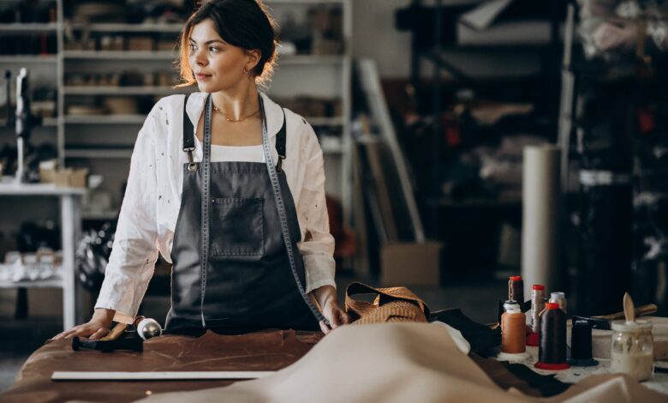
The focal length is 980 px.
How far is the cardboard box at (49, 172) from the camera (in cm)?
544.9
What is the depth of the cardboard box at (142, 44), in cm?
790.6
